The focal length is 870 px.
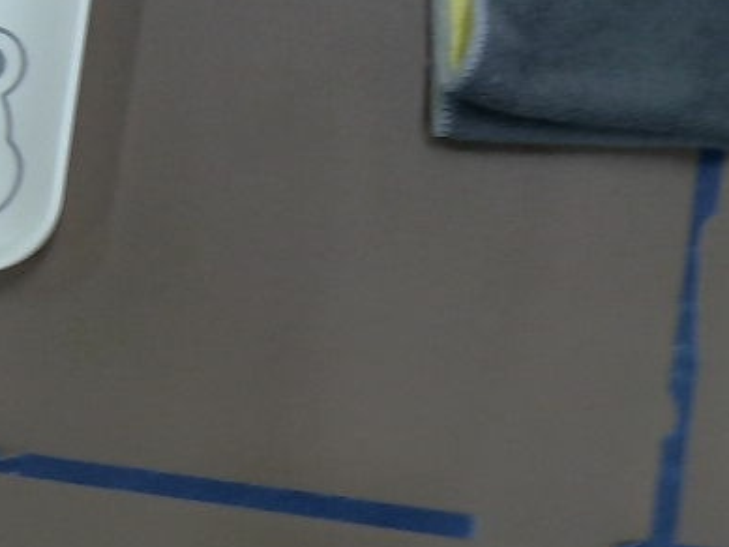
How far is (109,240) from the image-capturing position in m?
0.354

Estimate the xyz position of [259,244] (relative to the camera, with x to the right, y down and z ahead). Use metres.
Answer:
(-0.043, -0.012, 0.354)

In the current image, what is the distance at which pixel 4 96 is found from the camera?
0.357 meters

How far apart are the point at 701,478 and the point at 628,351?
0.056 meters

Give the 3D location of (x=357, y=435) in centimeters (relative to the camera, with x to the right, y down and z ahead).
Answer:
(-0.3, 6.5, 34.6)

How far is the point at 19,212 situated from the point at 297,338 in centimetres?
12.6

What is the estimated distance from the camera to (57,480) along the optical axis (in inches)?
13.53

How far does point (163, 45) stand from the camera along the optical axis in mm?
362

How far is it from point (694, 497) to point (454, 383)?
10.1 cm

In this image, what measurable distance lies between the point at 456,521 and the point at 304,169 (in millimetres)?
154

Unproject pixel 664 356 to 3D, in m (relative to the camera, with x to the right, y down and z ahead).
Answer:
(0.117, 0.033, 0.349)

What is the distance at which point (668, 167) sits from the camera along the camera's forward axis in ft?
1.171

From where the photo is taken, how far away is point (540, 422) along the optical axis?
347 mm

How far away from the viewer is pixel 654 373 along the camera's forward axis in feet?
1.144

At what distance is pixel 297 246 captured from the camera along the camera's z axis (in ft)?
1.163

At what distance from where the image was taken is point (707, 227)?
0.355 m

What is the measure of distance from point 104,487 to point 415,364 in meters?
0.136

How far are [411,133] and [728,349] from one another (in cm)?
15.1
